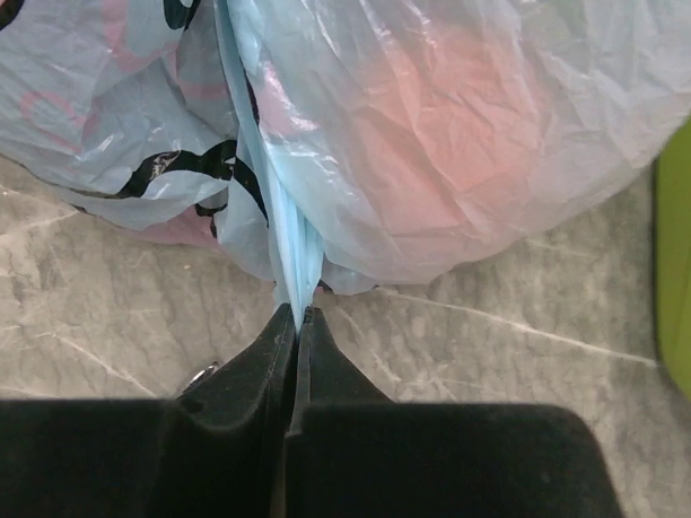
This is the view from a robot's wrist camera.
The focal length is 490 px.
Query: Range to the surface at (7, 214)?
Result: 17.8 cm
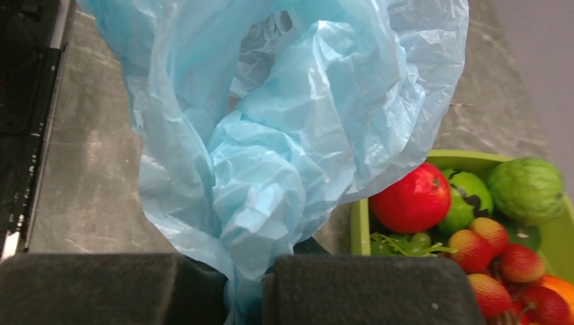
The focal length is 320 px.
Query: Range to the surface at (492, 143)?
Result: 49.8 cm
